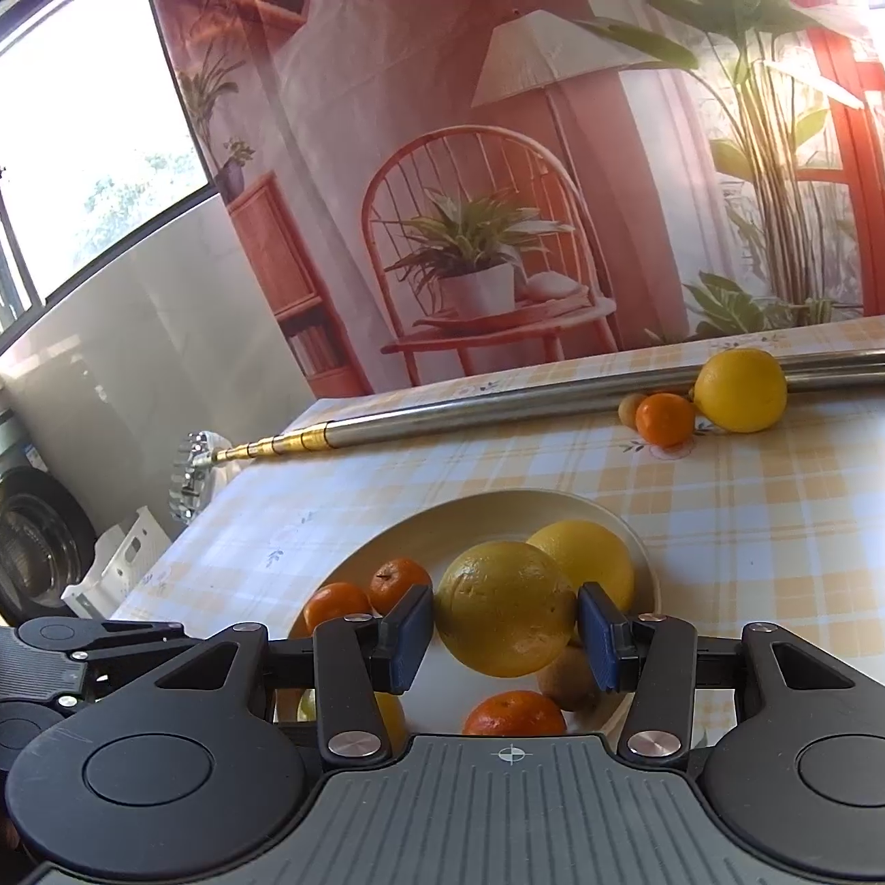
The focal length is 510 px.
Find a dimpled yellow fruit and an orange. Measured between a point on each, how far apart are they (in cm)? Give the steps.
Dimpled yellow fruit: at (504, 603), depth ≈ 13.2 cm
Orange: at (512, 714), depth ≈ 16.7 cm
Offset in the image plane ≈ 5.1 cm
Depth offset = 16.7 - 13.2 = 3.5 cm
Total distance = √(offset in the image plane² + depth offset²) = √(5.1² + 3.5²) = 6.2 cm
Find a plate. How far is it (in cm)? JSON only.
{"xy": [436, 536], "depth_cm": 30.9}
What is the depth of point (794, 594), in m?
0.203
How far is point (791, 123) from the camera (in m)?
0.470
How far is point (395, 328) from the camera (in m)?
0.938
